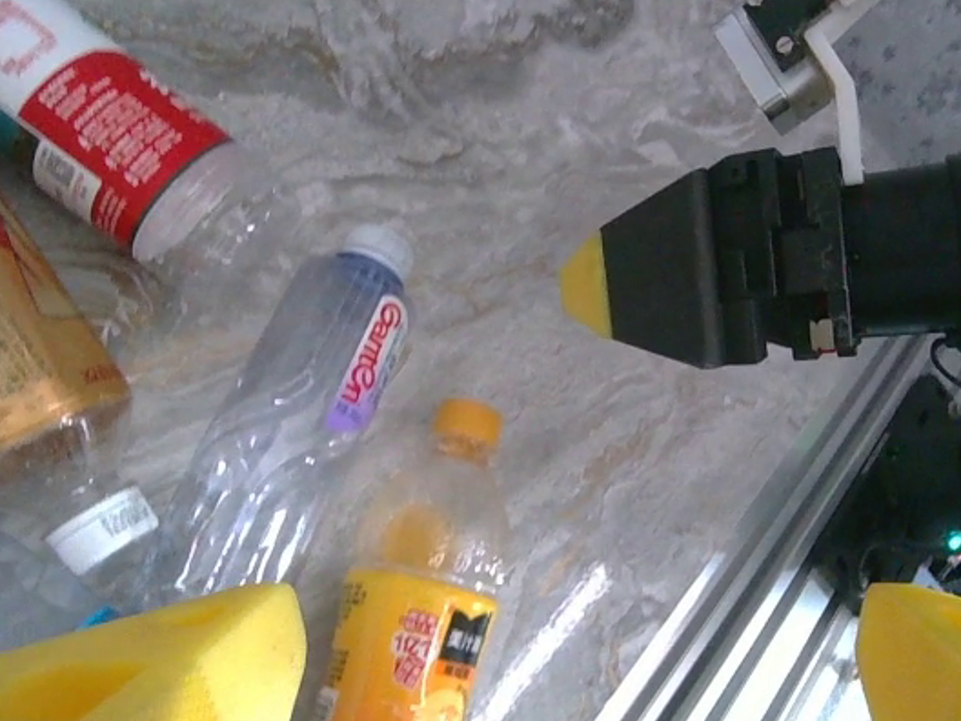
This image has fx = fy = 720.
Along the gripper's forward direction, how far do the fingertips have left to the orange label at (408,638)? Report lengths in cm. About 12.1 cm.
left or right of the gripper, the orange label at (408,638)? Going by the photo, left.
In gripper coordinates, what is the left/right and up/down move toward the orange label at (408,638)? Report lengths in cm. The gripper should go 6.2 cm left and 13.3 cm down.
